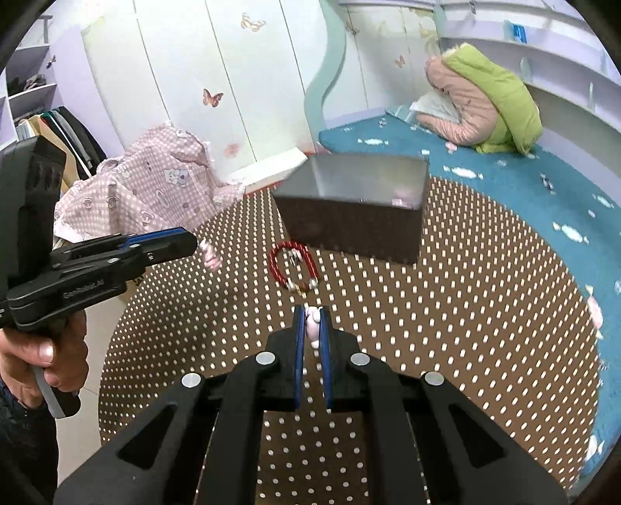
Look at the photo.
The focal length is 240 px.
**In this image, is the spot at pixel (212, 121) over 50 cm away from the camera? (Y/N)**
Y

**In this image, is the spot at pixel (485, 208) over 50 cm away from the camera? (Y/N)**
N

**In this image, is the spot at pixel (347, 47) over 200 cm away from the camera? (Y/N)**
N

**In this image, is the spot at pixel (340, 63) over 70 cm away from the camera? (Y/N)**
Y

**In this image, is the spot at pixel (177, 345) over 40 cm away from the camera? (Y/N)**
N

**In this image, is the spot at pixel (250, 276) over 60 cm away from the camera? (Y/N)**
N

